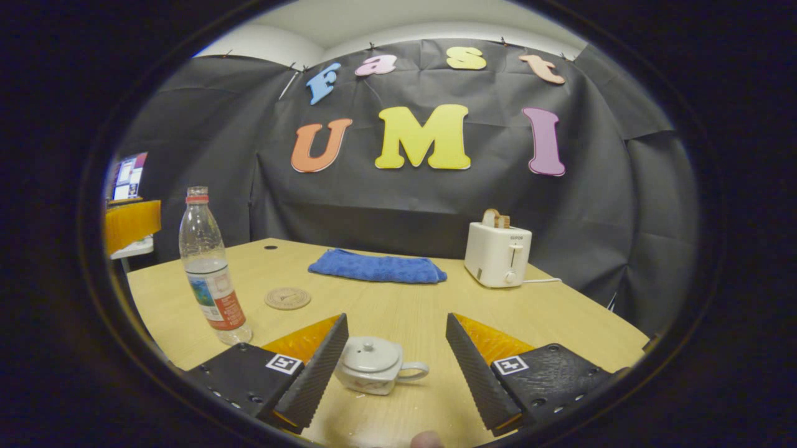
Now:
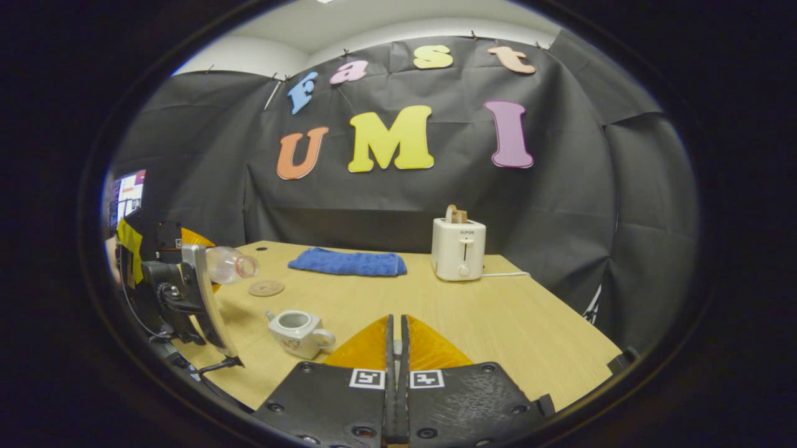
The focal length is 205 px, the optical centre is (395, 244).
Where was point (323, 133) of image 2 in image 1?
[346, 125]
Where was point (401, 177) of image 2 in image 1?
[434, 177]
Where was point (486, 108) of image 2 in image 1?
[524, 114]
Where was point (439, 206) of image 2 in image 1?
[474, 210]
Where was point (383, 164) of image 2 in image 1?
[415, 162]
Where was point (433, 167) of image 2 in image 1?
[469, 169]
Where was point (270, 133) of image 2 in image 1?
[285, 123]
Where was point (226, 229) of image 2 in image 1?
[229, 223]
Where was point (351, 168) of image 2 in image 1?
[378, 164]
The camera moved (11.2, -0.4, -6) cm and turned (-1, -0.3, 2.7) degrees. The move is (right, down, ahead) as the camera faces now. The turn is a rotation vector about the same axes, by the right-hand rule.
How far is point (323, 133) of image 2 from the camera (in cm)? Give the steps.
Match in image 1: (346, 125)
Lens distortion: too large to triangulate
Estimated depth ~ 89.1 cm
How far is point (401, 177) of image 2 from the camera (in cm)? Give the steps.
Match in image 1: (434, 177)
Lens distortion: too large to triangulate
Estimated depth ~ 77.7 cm
